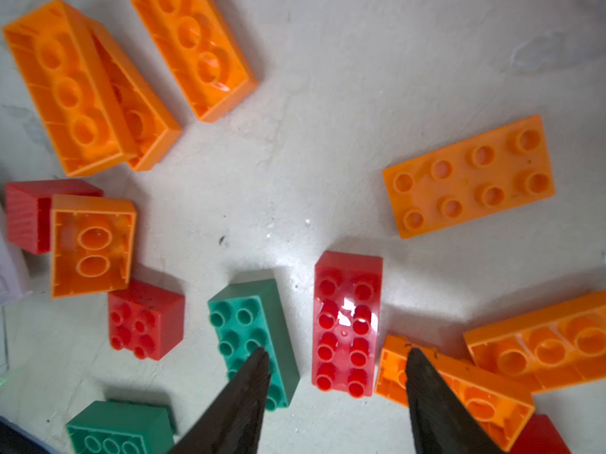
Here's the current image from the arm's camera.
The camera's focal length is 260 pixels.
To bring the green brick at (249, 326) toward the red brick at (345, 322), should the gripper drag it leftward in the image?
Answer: no
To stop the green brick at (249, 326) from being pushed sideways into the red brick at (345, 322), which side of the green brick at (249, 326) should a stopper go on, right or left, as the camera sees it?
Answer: right
